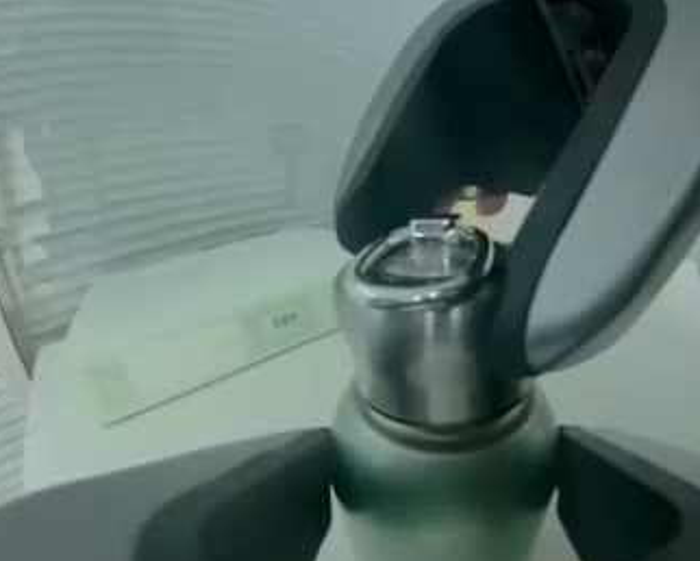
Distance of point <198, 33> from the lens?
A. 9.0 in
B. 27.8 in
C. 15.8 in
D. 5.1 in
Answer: C.
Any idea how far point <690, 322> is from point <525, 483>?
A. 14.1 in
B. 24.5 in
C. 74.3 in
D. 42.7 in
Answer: A.
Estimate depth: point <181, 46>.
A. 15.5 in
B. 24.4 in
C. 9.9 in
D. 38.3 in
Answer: A.
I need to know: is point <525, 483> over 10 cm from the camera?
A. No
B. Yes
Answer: A.
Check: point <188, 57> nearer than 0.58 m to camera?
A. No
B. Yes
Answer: B.
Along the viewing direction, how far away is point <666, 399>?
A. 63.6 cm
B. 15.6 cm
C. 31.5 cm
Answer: B.
